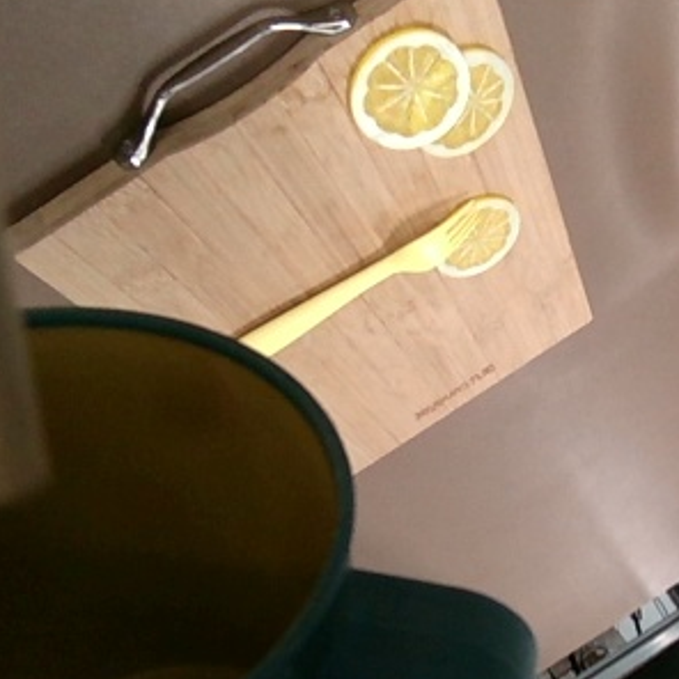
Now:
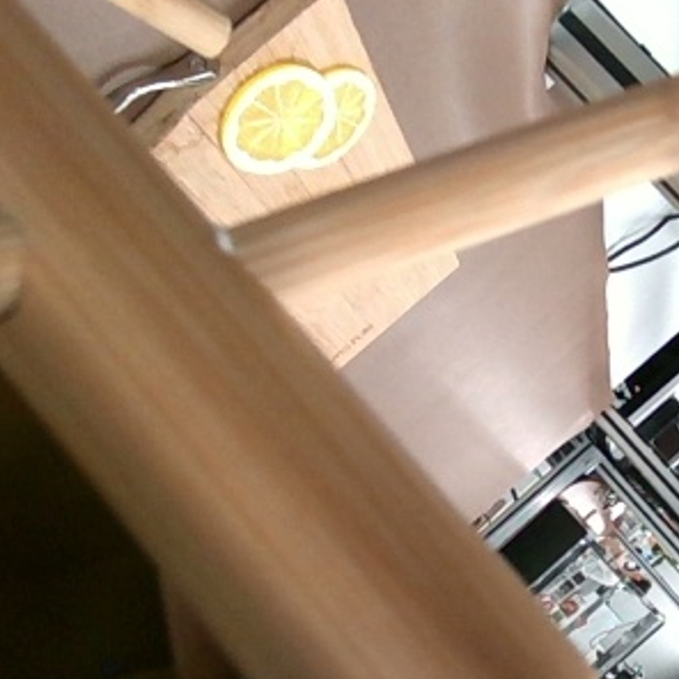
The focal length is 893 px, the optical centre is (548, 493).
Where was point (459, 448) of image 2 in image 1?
[580, 547]
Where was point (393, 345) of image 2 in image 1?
[516, 401]
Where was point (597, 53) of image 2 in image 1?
out of view
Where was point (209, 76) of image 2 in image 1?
[344, 26]
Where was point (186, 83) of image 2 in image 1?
[321, 30]
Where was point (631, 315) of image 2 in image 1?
out of view
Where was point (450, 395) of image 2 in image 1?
[574, 480]
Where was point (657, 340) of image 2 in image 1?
out of view
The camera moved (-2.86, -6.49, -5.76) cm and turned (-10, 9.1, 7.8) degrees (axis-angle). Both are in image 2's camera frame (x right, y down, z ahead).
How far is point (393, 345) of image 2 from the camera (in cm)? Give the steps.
Same point in image 1: (516, 401)
Lens distortion: small
Corrected for the turn = (516, 401) rotated by (10, -9.1, -7.8) degrees = (344, 251)
Parallax in y = 251 - 345 = -94 px
Pixels from centre = 251 - 493 = -242 px
Depth = (focal length * move down - pixels from centre * move ahead) / parallax = (893 * (-6.49) - (-242) * (-5.76)) / (-94) = (-5795.57 - 1393.92) / (-94) = -7189.49 / (-94) = 76.5 cm
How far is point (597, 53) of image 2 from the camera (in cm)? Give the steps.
Same point in image 1: out of view, so can't triangulate
Depth by eye ≈ 53.2 cm
